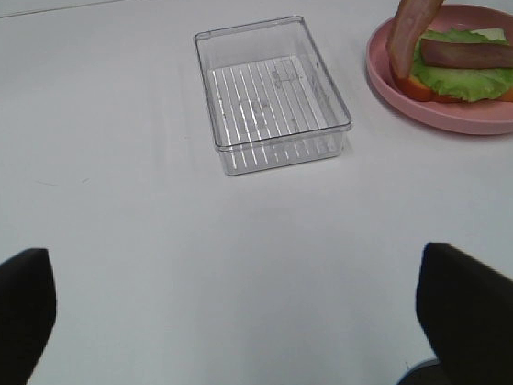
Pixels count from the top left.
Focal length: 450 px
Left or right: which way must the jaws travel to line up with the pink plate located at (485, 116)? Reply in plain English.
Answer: Hmm, right.
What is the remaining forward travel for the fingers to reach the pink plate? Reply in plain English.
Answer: About 0.356m, forward only.
